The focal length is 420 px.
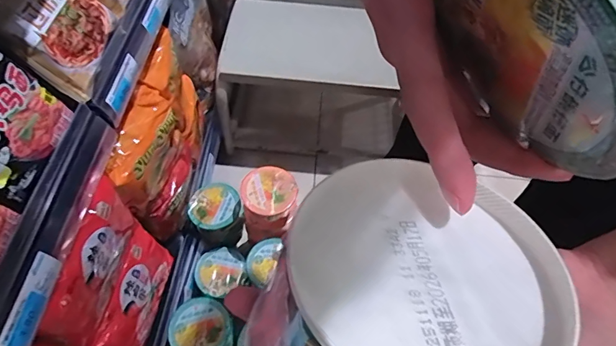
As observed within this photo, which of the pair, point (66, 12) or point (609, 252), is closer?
point (609, 252)

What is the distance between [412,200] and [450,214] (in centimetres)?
1.3

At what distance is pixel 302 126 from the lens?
3.812ft

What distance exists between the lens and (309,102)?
3.978ft

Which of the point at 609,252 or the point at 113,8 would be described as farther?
the point at 113,8

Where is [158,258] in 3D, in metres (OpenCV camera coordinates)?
(-0.261, 0.148, 0.732)

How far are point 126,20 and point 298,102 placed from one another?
24.42 inches

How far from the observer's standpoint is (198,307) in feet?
2.314

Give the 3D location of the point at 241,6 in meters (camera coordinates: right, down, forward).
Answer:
(-0.160, -0.400, 1.011)

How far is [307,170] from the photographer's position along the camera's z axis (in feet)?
3.646

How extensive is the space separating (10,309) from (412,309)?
44.5cm

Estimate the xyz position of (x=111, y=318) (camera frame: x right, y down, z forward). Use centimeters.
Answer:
(-28.3, 21.0, 60.8)

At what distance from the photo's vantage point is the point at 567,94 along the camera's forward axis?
0.441 feet

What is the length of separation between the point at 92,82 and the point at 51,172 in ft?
0.446

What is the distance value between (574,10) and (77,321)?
1.894ft

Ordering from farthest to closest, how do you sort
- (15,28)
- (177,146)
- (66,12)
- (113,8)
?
(177,146)
(113,8)
(66,12)
(15,28)

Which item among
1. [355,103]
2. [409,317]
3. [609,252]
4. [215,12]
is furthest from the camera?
[355,103]

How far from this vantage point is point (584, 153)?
145 mm

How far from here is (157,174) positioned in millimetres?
699

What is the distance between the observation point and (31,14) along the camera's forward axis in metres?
0.488

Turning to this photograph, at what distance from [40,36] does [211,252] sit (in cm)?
48.0

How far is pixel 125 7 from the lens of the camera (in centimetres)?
61.7

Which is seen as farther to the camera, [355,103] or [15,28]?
[355,103]
